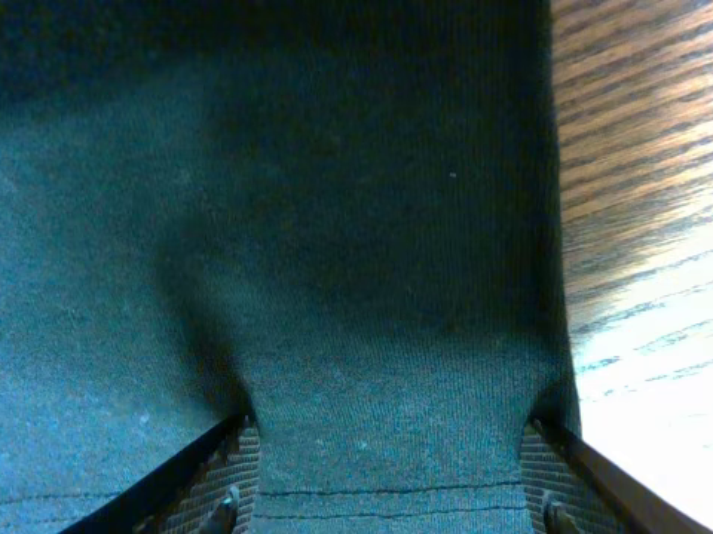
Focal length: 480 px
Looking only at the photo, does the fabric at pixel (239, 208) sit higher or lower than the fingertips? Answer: higher
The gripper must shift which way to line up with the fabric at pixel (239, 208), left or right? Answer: left
